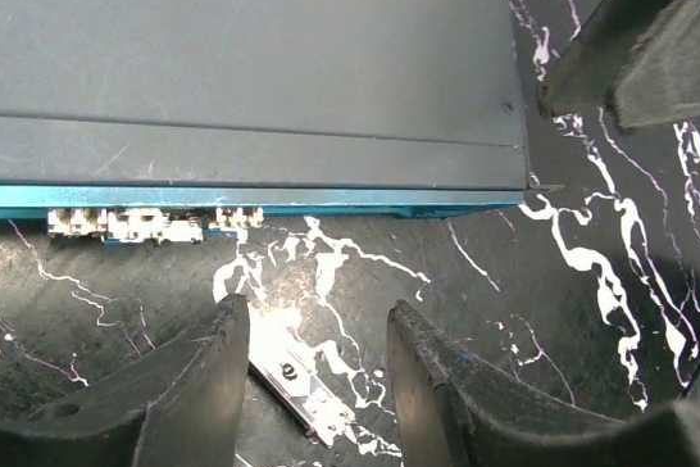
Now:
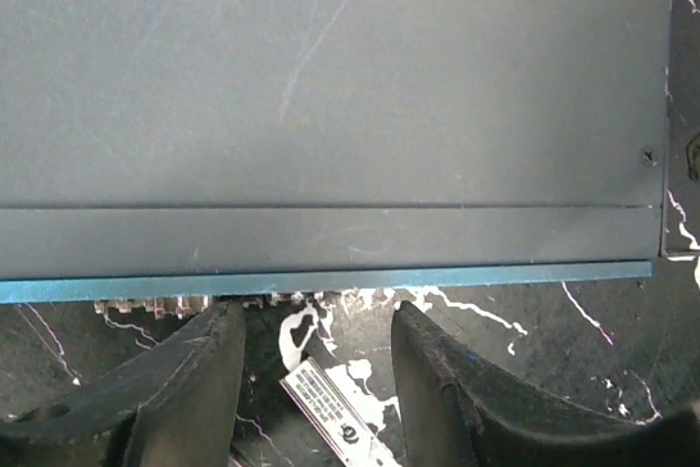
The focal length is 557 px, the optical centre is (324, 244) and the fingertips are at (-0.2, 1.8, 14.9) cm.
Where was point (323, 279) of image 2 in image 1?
[265, 194]
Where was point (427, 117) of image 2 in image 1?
[339, 62]
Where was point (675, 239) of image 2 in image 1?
[535, 184]
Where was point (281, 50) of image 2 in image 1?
out of view
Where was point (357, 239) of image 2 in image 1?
[290, 159]
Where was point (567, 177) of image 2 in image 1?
[451, 119]
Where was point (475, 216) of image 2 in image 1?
[385, 146]
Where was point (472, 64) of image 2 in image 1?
[370, 23]
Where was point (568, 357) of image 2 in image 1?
[466, 302]
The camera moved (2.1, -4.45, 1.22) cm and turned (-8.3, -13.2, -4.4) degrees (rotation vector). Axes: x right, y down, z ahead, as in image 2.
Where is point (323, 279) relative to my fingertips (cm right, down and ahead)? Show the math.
Match in image 1: (265, 194)
Lens distortion: small
With the camera's turn undone = (265, 194) rotated by (8.3, 13.2, 4.4) degrees = (401, 111)
Disparity in y = 111 - 279 = -168 px
Pixels from centre = 111 - 244 = -133 px
Depth = (focal length * move down - pixels from centre * move ahead) / disparity = (557 * (-4.45) - (-133) * 1.22) / (-168) = (-2478.65 - (-162.26)) / (-168) = -2316.39 / (-168) = 13.8 cm
Right of the camera = (x - centre x) * depth / focal length = (323 - 324) * 13.8 / 557 = 0.0 cm
Down from the camera = (y - centre y) * depth / focal length = (279 - 244) * 13.8 / 557 = 0.9 cm
Offset = (right, down, depth) - fingertips = (0.0, 0.9, 13.8) - (-0.2, 1.8, 14.9) = (0.2, -0.9, -1.1) cm
Between the fingers? maybe
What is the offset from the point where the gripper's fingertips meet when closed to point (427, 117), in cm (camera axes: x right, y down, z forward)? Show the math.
Match in image 1: (339, 62)
Lens distortion: small
With the camera's turn undone = (339, 62) rotated by (8.3, 13.2, 4.4) degrees = (495, -35)
Disparity in y = -35 - 117 = -152 px
Pixels from centre = -35 - 244 = -279 px
Depth = (focal length * move down - pixels from centre * move ahead) / disparity = (557 * (-4.45) - (-279) * 1.22) / (-152) = (-2478.65 - (-340.38)) / (-152) = -2138.27 / (-152) = 14.1 cm
Right of the camera = (x - centre x) * depth / focal length = (427 - 324) * 14.1 / 557 = 2.6 cm
Down from the camera = (y - centre y) * depth / focal length = (117 - 244) * 14.1 / 557 = -3.2 cm
Offset = (right, down, depth) - fingertips = (2.6, -3.2, 14.1) - (-0.2, 1.8, 14.9) = (2.8, -5.0, -0.8) cm
Between the fingers? no
